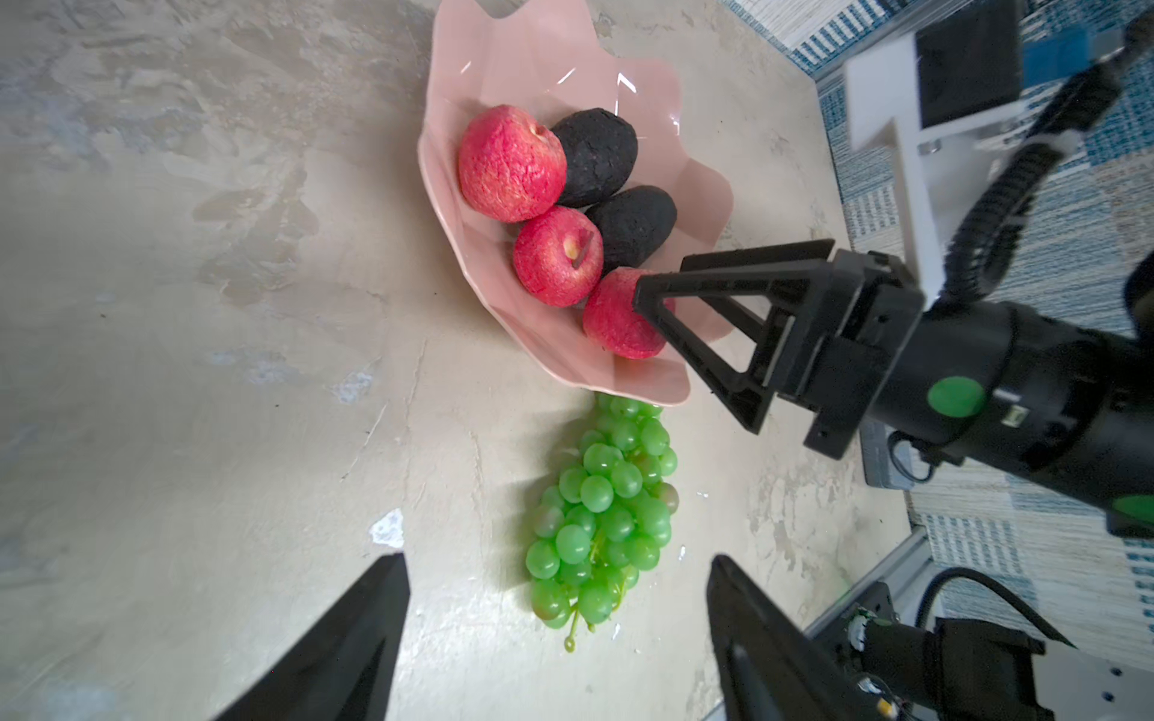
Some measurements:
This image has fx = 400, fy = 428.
How broad is the apple at (511, 156)? Measure in meters. A rough figure will do.
=> Maybe 0.06 m.
The bowl or the apple at (511, 156): which one is farther away from the camera?
=> Looks like the bowl.
In the actual world, the avocado at (598, 139) is how far from the apple at (511, 156)? Measure in meters. A rough figure will do.
=> Around 0.08 m, point to point.
